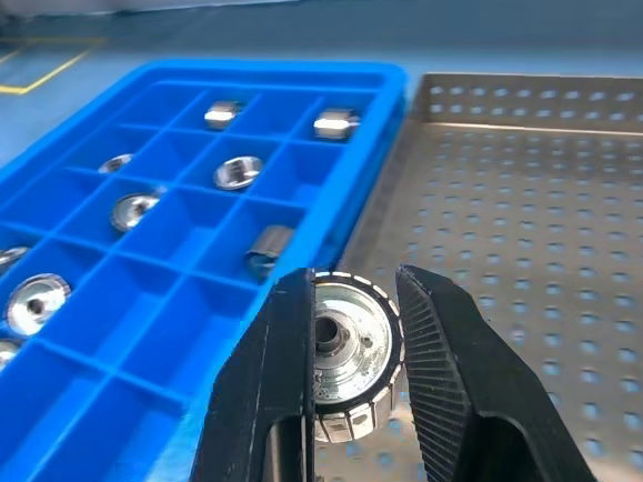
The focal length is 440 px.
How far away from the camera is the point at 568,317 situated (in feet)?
0.741

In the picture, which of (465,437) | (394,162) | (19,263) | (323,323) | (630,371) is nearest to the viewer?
(465,437)

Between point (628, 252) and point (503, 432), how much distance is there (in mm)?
239

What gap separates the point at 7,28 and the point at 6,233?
73.5 cm

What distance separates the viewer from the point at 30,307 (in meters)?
0.231

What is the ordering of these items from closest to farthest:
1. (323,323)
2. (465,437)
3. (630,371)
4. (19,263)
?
(465,437)
(323,323)
(630,371)
(19,263)

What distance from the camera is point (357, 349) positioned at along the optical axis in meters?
0.096

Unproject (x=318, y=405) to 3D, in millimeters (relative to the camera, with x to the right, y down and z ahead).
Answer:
(-1, 33, 89)

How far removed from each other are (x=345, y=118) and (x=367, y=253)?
102 mm

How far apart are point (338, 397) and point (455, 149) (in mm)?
279

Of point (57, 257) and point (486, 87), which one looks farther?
point (486, 87)

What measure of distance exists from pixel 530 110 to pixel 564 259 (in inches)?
5.35

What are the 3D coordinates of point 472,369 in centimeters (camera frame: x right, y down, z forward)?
(2.2, 1.9, 6.5)

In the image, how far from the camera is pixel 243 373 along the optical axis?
6.5cm

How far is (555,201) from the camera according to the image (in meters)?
0.282

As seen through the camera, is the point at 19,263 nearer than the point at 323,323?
No

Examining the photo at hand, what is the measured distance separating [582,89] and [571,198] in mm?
88

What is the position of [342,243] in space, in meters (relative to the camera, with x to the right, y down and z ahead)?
(0.011, 0.002, 0.232)

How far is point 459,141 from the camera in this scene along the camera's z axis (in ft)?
1.107

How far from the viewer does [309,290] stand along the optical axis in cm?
8.8

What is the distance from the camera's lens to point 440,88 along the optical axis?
0.344 meters

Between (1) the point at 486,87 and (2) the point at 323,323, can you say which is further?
(1) the point at 486,87

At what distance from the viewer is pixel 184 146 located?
32.4 cm
